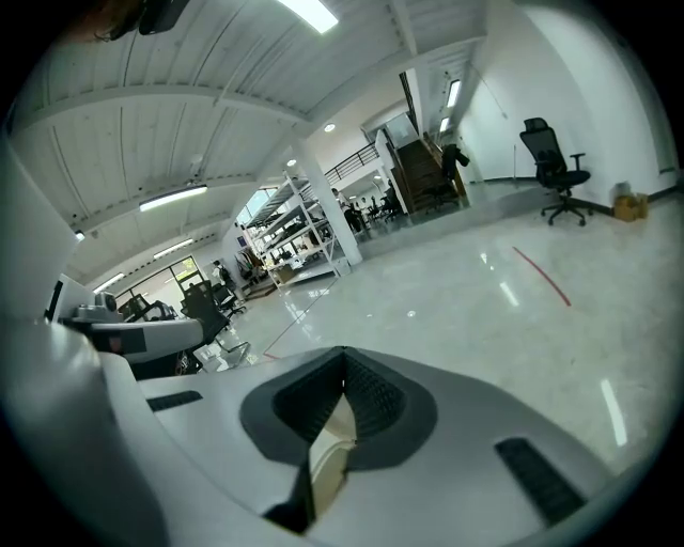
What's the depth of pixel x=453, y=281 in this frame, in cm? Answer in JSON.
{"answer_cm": 117.0}
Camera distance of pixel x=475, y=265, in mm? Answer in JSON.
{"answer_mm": 1188}
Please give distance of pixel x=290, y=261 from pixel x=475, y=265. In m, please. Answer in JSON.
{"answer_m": 3.074}
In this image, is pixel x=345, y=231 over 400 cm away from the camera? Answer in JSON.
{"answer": false}
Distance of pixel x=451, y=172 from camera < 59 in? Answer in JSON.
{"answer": false}
